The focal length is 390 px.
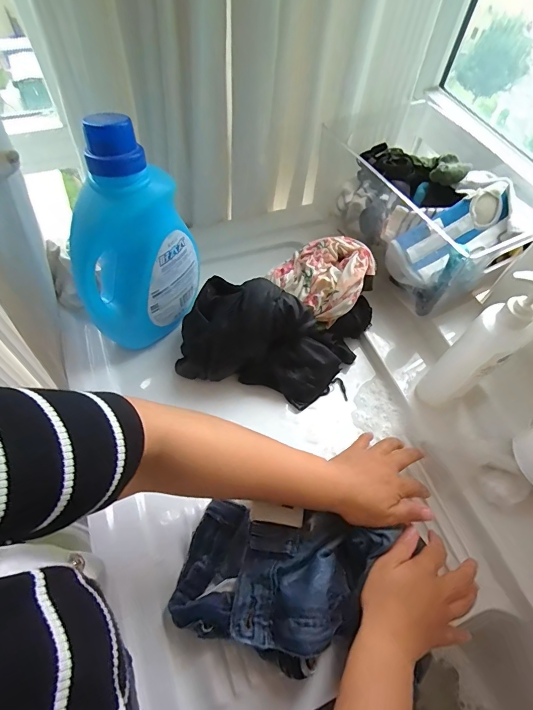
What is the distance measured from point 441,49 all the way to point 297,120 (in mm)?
367

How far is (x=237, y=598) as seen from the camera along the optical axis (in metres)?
0.389

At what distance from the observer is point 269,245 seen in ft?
2.452

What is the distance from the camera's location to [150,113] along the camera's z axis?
1.768 feet

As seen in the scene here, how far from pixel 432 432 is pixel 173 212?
469 mm

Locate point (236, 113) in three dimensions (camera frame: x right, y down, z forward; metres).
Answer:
(-0.048, -0.379, 0.606)

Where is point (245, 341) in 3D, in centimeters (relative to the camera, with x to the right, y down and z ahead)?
(-2.8, -1.8, 51.1)

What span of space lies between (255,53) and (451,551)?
0.706 m

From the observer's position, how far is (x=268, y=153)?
0.674 metres

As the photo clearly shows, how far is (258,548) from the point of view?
1.345 feet

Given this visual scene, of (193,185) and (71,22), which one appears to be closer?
(71,22)

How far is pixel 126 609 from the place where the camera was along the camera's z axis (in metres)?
0.400

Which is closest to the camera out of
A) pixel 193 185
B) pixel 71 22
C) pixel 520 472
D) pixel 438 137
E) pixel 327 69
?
pixel 71 22

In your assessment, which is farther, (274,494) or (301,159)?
(301,159)

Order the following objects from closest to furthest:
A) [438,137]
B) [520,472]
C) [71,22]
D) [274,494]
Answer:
[274,494] → [71,22] → [520,472] → [438,137]

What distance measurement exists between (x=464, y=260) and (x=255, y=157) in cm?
40.0

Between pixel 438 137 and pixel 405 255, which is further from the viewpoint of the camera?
pixel 438 137

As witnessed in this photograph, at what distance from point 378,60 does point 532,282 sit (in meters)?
0.467

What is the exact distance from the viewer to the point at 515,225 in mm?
556

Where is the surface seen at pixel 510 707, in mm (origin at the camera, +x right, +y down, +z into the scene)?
(316, 458, 501)

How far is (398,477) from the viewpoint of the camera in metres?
0.439

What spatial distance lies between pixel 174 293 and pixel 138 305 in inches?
2.19

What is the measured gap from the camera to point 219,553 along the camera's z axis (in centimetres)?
43.0
